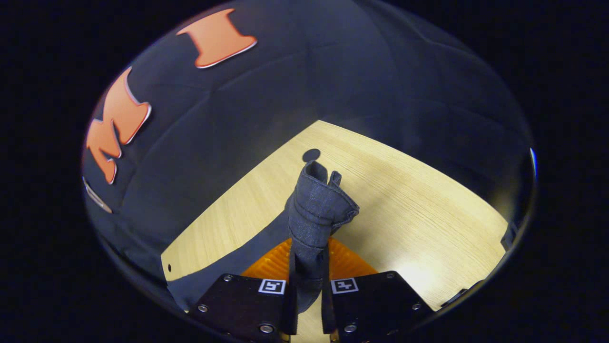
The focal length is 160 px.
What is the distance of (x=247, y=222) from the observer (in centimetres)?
34.5

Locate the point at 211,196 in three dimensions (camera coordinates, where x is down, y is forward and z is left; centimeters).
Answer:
(8.1, 44.1, 31.7)

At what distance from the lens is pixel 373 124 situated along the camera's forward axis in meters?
0.583

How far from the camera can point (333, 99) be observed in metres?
0.459

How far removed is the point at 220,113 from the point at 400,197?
0.450 m

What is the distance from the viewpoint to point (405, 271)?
147 mm

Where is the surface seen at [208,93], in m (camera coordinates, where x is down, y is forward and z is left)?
(-0.221, 0.257, 0.231)

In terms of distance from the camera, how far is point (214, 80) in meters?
0.243

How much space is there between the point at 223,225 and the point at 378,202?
39.9 centimetres

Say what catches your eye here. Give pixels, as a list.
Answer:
- jeans (317, 209)

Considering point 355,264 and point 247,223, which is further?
point 247,223

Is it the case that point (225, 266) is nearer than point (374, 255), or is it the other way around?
point (374, 255)

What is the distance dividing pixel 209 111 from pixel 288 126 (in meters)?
0.245

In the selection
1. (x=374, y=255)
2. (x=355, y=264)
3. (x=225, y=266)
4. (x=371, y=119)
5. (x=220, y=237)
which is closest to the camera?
(x=355, y=264)

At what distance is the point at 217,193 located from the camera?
1.477 ft

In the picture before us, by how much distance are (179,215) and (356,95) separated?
83.4 cm

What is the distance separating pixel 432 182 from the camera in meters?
0.220

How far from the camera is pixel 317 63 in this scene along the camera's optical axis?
1.106 feet
